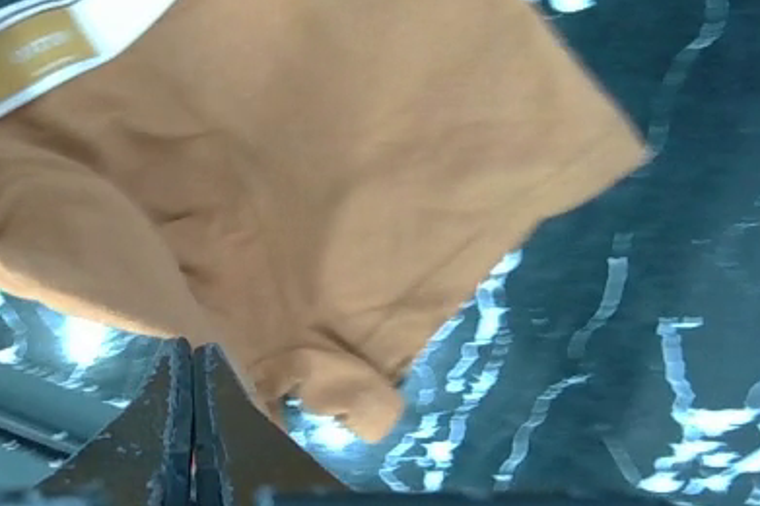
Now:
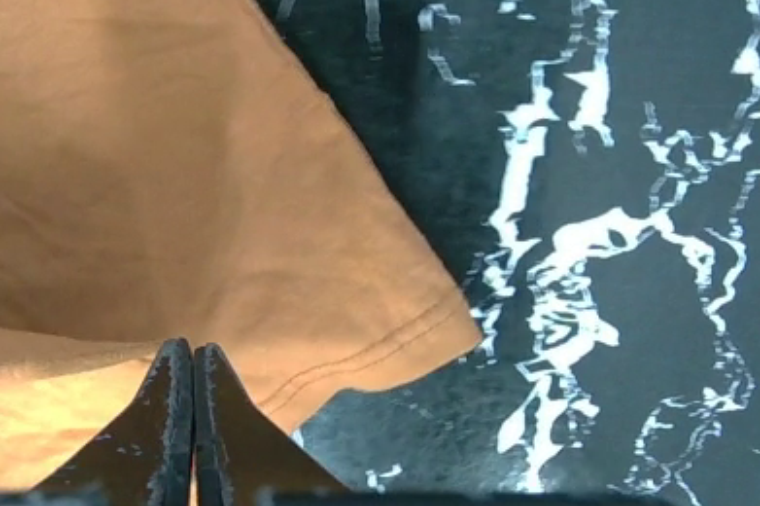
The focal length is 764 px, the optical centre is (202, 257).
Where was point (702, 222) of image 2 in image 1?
out of view
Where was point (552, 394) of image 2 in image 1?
out of view
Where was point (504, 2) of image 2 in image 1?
out of view
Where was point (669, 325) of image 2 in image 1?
out of view
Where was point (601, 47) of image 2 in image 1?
out of view
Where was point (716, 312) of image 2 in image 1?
out of view
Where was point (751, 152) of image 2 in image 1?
out of view
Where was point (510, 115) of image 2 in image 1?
out of view
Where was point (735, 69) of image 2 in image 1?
out of view
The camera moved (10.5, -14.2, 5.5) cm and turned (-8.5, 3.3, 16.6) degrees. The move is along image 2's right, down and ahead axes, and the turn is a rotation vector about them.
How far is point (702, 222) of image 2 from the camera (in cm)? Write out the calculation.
In image 1: out of view, so can't triangulate
Depth ≈ 20.5 cm
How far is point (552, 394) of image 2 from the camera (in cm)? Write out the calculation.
In image 1: out of view, so can't triangulate
Depth ≈ 23.2 cm
